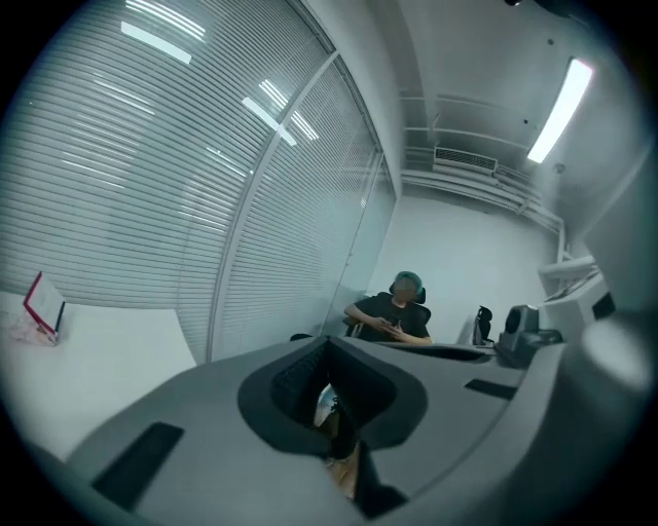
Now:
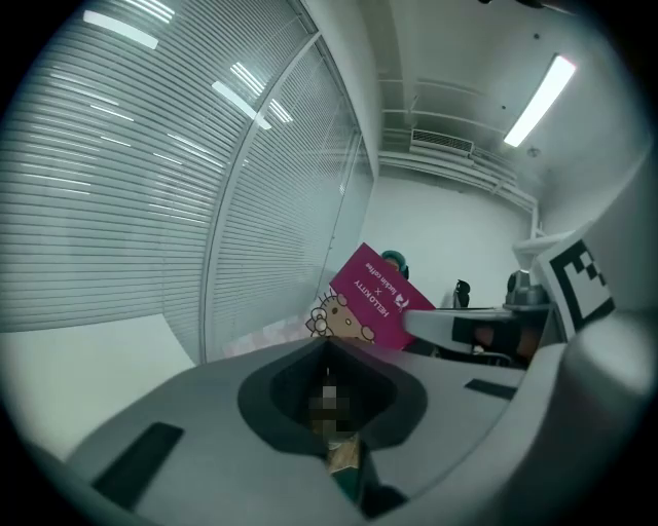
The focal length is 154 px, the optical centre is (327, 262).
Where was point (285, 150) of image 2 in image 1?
[306, 166]
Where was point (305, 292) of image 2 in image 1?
[319, 306]
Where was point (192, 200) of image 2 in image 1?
[214, 204]
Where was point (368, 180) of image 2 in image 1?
[390, 199]
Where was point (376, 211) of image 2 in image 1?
[398, 230]
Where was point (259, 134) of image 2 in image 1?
[280, 147]
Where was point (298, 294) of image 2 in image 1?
[311, 308]
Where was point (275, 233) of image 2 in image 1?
[291, 246]
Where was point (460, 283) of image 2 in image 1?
[482, 309]
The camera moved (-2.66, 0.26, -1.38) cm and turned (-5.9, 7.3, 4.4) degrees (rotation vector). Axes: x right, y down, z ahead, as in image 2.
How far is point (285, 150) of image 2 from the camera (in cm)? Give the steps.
In image 1: (306, 166)
Lens distortion: too large to triangulate
Depth ≈ 65.3 cm
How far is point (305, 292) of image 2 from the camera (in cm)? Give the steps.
In image 1: (319, 306)
Lens distortion: small
With the camera's turn undone = (319, 306) rotated by (5.9, -7.3, -4.4) degrees = (302, 291)
Shift in x = 302 − 305 = -3 px, too small to triangulate
Depth ≈ 132.3 cm
